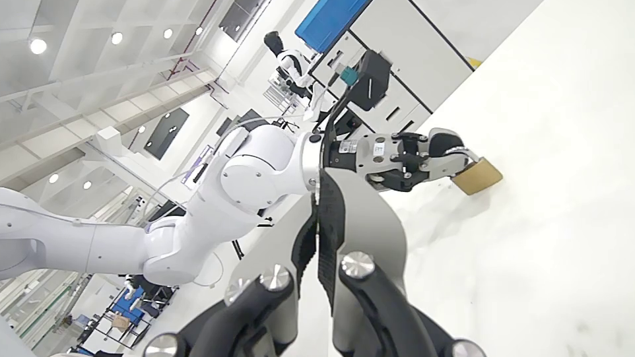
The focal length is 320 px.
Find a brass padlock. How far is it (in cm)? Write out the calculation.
Position in the image: (478, 177)
Edge pixels: (461, 190), (494, 167)
Size in pixels = √((494 - 461)² + (190 - 167)²) = 40 px
Real size ≈ 4.3 cm
Distance from the camera = focal length · real size / size in pixels = 320 · 4.3 / 40 = 34.4 cm
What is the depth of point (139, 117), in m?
5.410
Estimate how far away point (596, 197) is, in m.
0.242
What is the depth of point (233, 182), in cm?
39.7
